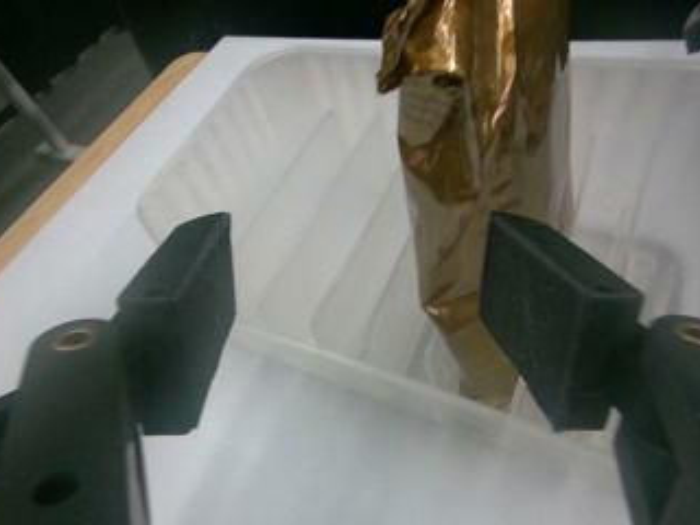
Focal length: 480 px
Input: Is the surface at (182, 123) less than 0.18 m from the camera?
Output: no
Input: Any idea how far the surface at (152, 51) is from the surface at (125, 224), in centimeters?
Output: About 129.1 cm.
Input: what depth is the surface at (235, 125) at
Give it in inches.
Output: Its depth is about 9.7 in.
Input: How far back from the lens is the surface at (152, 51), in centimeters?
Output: Its depth is about 140.1 cm.
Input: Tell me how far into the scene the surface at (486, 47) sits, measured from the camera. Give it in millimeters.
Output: The depth is 116 mm.
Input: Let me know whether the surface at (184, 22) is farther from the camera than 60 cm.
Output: yes
